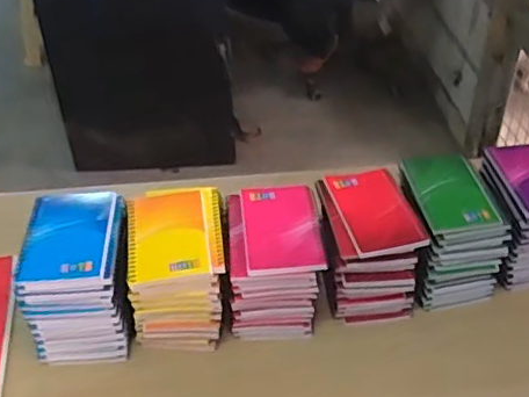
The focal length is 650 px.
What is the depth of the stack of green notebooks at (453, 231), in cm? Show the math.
Edge pixels: (446, 155), (468, 303)
Real size ~ 18.2 cm
Size in pixels = sqrt((468 - 446)**2 + (303 - 155)**2) = 150 px
Distance from the camera = focal length * real size / size in pixels = 650 * 18.2 / 150 = 78.9 cm
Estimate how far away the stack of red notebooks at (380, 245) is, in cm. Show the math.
Edge pixels: (373, 169), (373, 322)
Real size ~ 18.1 cm
Size in pixels = 322 - 169 = 153 px
Distance from the camera = focal length * real size / size in pixels = 650 * 18.1 / 153 = 76.9 cm
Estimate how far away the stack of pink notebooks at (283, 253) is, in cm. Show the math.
Edge pixels: (275, 186), (281, 339)
Real size ~ 17.3 cm
Size in pixels = sqrt((281 - 275)**2 + (339 - 186)**2) = 153 px
Distance from the camera = focal length * real size / size in pixels = 650 * 17.3 / 153 = 73.5 cm
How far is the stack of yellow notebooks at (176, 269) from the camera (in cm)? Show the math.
Edge pixels: (177, 188), (177, 350)
Real size ~ 17.8 cm
Size in pixels = 350 - 188 = 162 px
Distance from the camera = focal length * real size / size in pixels = 650 * 17.8 / 162 = 71.4 cm
